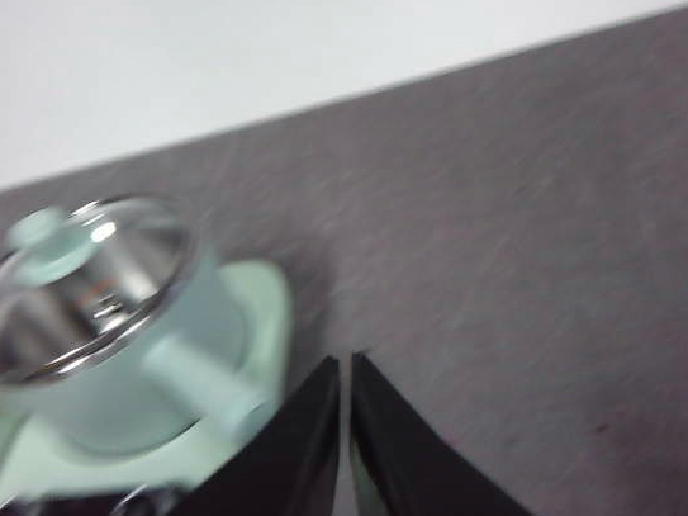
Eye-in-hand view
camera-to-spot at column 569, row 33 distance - 69.1cm
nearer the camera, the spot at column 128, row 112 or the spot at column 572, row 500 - the spot at column 572, row 500
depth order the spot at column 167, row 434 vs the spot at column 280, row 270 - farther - the spot at column 280, row 270
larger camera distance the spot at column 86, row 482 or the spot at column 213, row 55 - the spot at column 213, row 55
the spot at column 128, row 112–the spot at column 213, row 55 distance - 15.9cm
